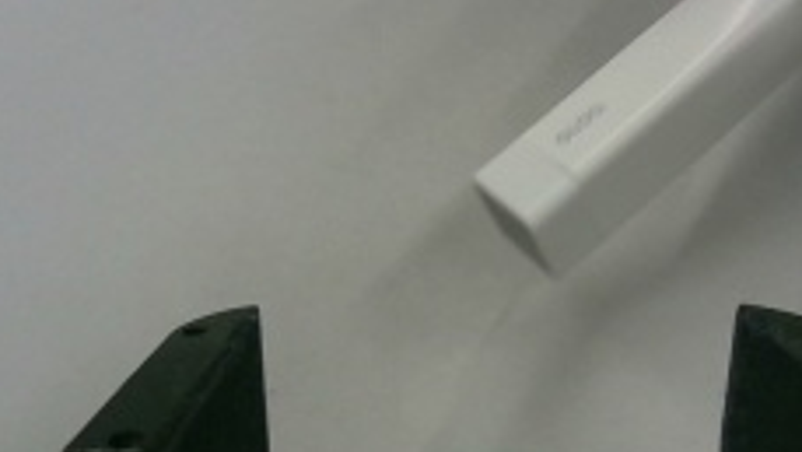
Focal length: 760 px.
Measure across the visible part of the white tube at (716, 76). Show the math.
True size: about 2.1 cm
Endpoints: (666, 17), (748, 113)
Size in the image = sqrt((748 - 666)^2 + (113 - 17)^2) = 126 px
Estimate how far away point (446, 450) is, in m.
0.146
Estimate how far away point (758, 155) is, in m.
0.198
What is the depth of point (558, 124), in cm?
11.5
